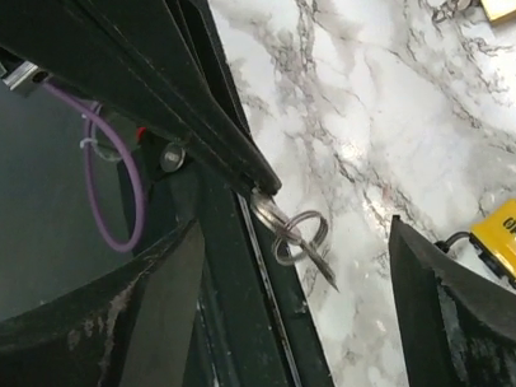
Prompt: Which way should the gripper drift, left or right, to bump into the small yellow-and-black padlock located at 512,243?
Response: right

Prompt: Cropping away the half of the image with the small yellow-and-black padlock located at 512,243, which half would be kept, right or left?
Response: left

